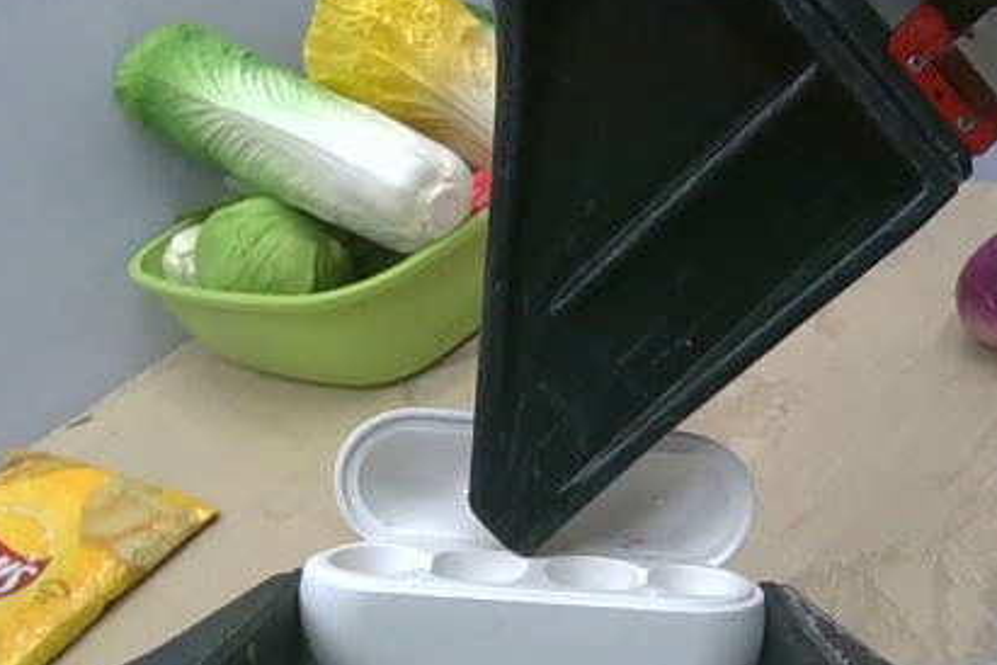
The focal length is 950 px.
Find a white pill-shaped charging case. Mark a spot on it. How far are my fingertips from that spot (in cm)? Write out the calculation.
Where the fingertips would meet: at (533, 615), depth ≈ 14.8 cm
White pill-shaped charging case: at (614, 644), depth ≈ 12.7 cm
Forward = object depth − fingertip depth = 12.7 − 14.8 = -2.1 cm
Right of the fingertips ≈ 1.2 cm
Down from the fingertips ≈ 0.0 cm
Distance = √(forward² + right² + down²) = √((-2.1)² + 1.2² + 0.0²) = 2.4 cm
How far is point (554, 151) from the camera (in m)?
0.130
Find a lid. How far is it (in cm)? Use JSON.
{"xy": [685, 501], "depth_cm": 15.2}
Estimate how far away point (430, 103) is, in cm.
61.4
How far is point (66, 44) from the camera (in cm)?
62.5
